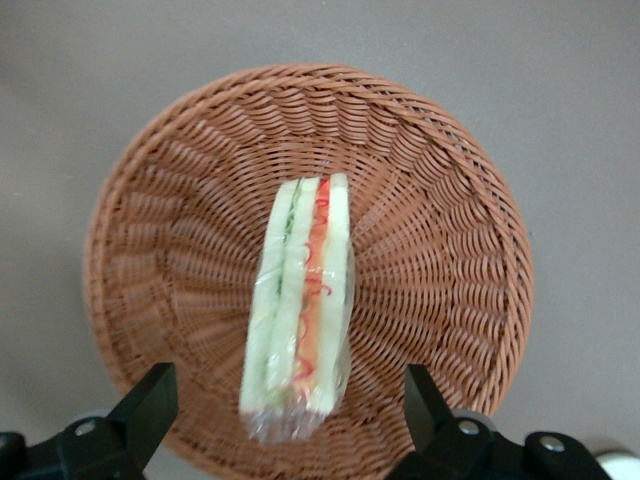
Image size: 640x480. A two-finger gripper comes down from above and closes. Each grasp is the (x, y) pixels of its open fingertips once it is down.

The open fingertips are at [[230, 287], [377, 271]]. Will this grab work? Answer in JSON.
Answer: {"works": true}

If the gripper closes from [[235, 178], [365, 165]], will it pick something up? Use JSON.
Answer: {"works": false, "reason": "slips"}

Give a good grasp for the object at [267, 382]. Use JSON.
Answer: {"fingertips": [[222, 323], [379, 313]]}

